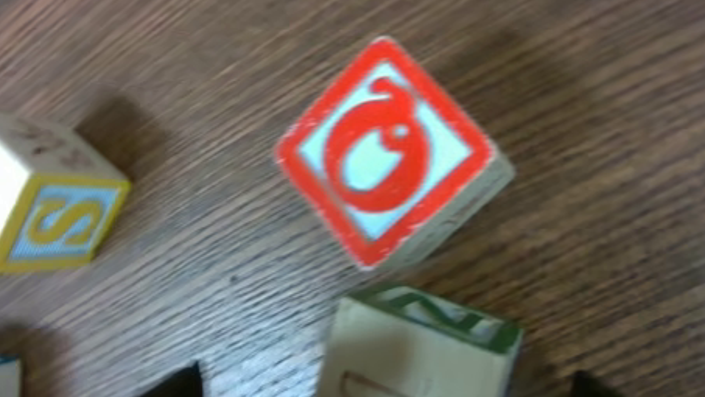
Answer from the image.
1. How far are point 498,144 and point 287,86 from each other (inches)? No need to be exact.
2
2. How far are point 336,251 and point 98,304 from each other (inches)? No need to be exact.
3
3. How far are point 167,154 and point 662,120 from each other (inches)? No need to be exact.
5
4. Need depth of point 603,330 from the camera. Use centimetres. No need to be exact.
10
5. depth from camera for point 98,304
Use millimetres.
153
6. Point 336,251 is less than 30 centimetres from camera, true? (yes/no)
yes
